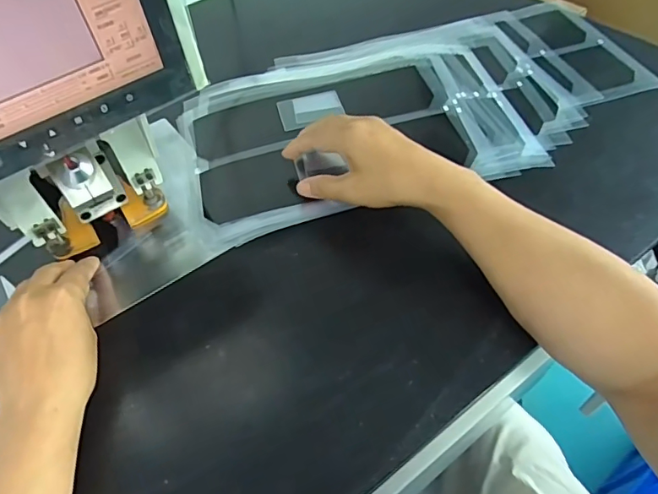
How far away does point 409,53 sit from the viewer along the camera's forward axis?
582 millimetres

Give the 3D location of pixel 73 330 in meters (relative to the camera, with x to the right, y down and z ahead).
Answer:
(-0.183, 0.060, 0.335)

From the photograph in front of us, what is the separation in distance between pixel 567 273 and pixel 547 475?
370 mm

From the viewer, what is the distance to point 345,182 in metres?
0.401

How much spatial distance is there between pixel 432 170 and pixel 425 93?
0.194 meters

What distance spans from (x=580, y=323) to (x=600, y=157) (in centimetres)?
22.8

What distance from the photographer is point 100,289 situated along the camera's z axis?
1.379ft

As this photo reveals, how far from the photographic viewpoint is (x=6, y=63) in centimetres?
26.4

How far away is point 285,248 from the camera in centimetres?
43.6

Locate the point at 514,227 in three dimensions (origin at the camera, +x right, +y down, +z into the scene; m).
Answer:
(0.129, -0.013, 0.342)

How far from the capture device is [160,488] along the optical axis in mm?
306

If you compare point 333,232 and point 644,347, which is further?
point 333,232

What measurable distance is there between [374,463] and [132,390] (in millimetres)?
196

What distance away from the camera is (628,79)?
55.3 cm

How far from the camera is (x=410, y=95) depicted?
1.734ft

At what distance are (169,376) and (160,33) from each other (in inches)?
9.92

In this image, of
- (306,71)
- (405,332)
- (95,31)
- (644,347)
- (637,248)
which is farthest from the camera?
(306,71)

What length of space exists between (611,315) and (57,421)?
36.7 cm

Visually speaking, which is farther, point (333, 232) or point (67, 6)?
point (333, 232)

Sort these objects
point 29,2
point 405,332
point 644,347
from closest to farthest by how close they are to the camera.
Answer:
point 29,2 < point 644,347 < point 405,332

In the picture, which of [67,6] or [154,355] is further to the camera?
[154,355]

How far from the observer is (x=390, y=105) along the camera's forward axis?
0.522 meters

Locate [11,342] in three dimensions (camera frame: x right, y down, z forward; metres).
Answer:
(-0.218, 0.065, 0.318)
